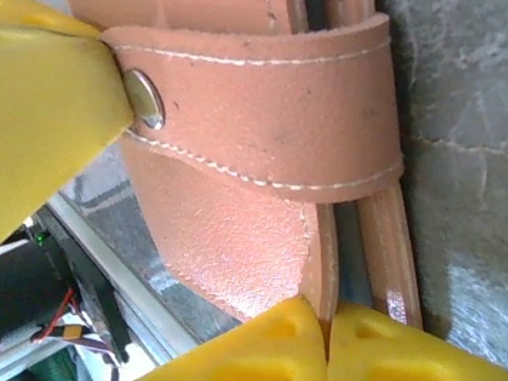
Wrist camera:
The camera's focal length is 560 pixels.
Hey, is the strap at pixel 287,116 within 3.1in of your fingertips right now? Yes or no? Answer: Yes
